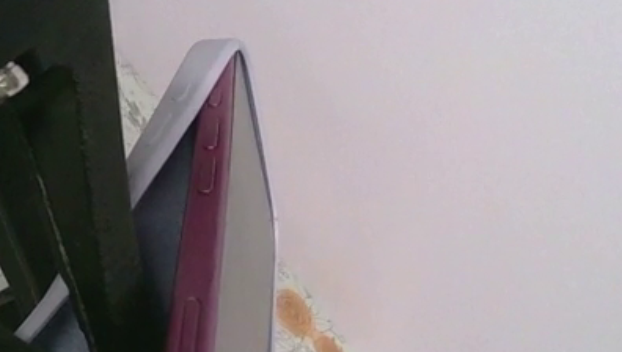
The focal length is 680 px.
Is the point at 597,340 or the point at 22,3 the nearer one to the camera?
the point at 22,3

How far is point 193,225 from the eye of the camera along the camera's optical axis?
0.12 m

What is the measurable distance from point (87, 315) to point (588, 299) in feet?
1.34

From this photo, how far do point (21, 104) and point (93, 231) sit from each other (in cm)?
2.2

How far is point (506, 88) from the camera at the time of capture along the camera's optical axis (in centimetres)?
44.2

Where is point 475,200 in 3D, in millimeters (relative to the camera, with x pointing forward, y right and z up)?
(466, 102, -17)

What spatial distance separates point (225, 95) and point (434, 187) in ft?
1.13

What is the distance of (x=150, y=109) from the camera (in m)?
0.53

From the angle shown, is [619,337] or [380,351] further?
[380,351]

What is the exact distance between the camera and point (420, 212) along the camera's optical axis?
1.587 ft

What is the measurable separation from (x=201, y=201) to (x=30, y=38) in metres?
0.05

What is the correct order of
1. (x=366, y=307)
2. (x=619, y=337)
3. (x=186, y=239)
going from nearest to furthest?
(x=186, y=239), (x=619, y=337), (x=366, y=307)

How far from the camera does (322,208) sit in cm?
51.3

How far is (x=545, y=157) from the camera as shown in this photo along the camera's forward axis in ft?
1.45

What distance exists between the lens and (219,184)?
0.12 m

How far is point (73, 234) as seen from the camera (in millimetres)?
99

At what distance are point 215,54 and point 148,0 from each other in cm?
41.2

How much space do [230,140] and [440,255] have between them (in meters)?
0.37

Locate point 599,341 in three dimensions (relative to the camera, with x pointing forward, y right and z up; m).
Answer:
(0.456, 0.177, -0.105)

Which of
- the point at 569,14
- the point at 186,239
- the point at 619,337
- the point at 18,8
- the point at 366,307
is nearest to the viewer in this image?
the point at 18,8

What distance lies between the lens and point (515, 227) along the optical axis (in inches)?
18.09

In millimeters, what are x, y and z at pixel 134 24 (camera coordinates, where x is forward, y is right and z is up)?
(541, -143, 122)

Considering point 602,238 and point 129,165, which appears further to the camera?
point 602,238
